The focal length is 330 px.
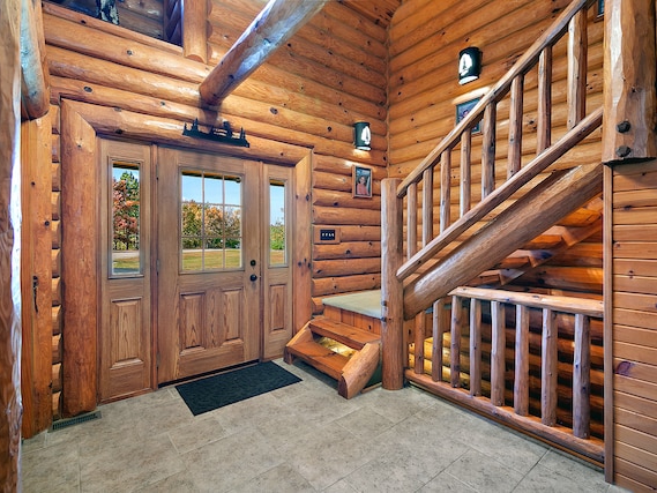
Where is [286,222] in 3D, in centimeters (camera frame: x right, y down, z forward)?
(-46, -28, 383)

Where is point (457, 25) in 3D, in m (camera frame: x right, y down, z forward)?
(1.55, -2.63, 3.92)

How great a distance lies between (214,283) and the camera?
3357 mm

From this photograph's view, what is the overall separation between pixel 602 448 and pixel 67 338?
3.58 meters

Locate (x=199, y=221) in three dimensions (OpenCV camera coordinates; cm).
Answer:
(-124, -25, 330)

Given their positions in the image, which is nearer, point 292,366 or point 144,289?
point 144,289

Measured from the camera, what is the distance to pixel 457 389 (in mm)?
2622

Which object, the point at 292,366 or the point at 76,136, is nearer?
the point at 76,136

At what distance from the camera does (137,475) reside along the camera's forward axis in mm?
1945

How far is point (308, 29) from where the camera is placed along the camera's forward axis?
400 centimetres

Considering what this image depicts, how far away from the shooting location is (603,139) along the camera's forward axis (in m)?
1.74

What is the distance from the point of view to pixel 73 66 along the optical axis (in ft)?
8.61

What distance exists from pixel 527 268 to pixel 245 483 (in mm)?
3078

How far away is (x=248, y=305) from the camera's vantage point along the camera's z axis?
11.7 ft

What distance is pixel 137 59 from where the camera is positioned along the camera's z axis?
2.89 m

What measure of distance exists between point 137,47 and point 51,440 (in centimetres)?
302

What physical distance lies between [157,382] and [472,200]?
12.2 feet

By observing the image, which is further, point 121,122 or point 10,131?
point 121,122

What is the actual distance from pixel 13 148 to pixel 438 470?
2365 mm

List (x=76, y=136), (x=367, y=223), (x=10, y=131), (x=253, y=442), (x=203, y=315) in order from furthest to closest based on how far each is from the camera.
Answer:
(x=367, y=223), (x=203, y=315), (x=76, y=136), (x=253, y=442), (x=10, y=131)

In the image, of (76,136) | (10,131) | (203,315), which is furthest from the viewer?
(203,315)

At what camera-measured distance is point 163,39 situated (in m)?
3.56

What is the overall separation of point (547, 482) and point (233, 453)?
5.96 ft
